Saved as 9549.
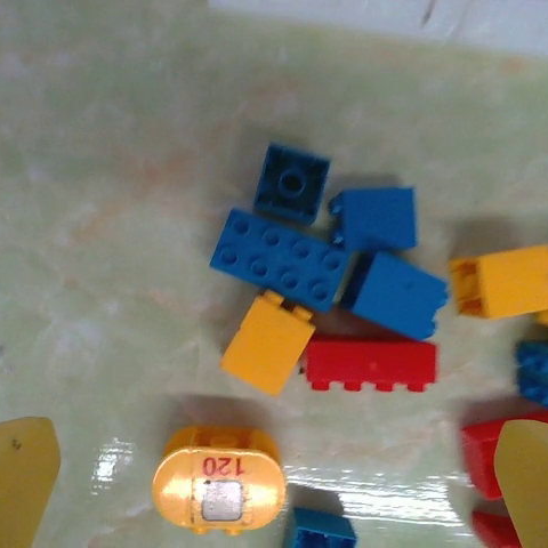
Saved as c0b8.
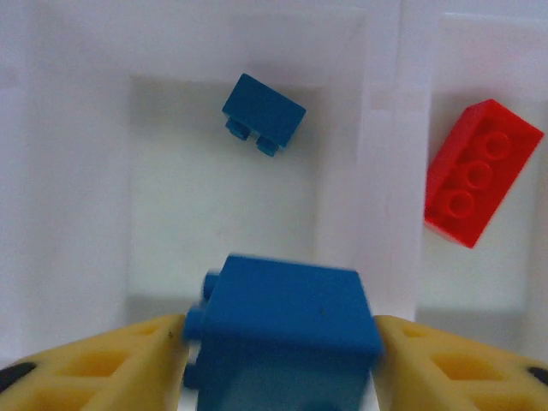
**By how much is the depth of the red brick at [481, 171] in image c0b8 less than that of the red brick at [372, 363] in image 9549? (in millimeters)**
57 mm

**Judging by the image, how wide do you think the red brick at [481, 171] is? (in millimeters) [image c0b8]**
36 mm

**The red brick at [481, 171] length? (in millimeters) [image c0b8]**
64 mm

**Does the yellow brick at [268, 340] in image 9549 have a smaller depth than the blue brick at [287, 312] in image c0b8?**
no

